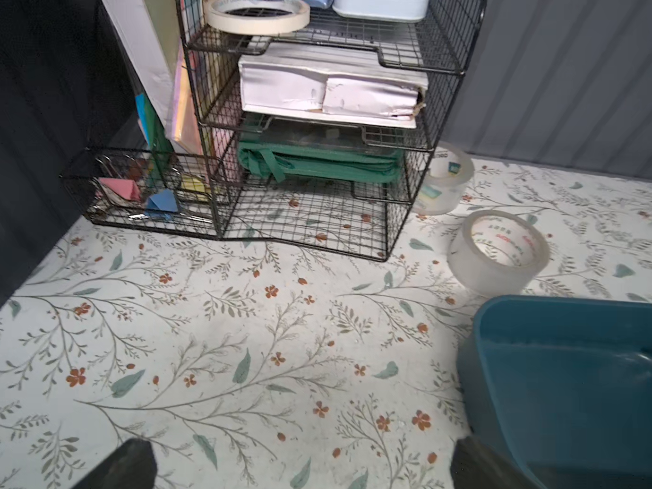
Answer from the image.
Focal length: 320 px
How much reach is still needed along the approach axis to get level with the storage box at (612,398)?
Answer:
15.8 cm
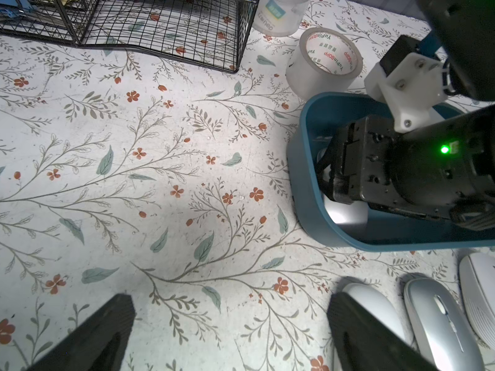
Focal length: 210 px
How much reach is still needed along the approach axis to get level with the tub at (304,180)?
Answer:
12.7 cm
